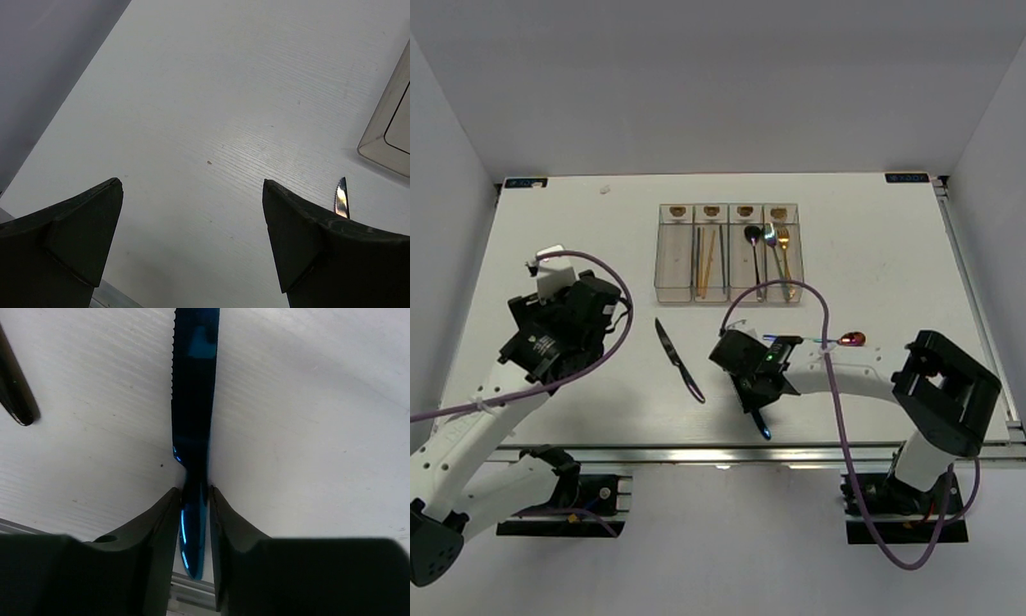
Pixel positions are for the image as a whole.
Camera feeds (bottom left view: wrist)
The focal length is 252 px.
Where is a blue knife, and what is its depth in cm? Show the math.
Pixel: (194, 385)
Edges: (172, 441), (209, 444)
Size in pixels = sqrt((209 - 172)^2 + (444 - 441)^2) = 37 px
Physical size: about 1.8 cm
Depth = focal length * physical size / size in pixels = 252 * 1.8 / 37 = 12.3 cm
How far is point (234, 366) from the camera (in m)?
0.112
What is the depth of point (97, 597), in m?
0.047
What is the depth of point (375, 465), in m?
0.137
